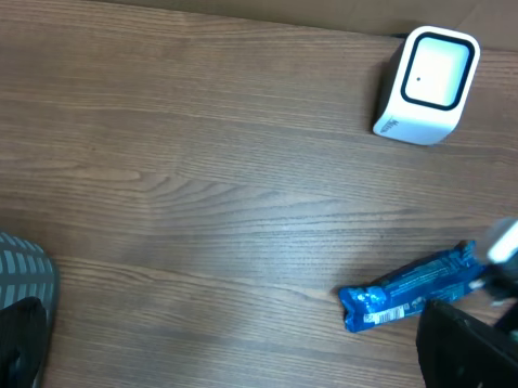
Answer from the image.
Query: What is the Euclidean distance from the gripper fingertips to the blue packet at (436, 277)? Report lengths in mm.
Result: about 414 mm
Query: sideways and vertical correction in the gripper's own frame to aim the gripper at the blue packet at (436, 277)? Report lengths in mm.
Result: 250 mm right, 202 mm down
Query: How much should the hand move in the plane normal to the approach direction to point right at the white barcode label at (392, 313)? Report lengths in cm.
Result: 19.4 cm right, 23.5 cm down
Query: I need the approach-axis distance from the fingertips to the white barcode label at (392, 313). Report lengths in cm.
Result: about 23.8 cm
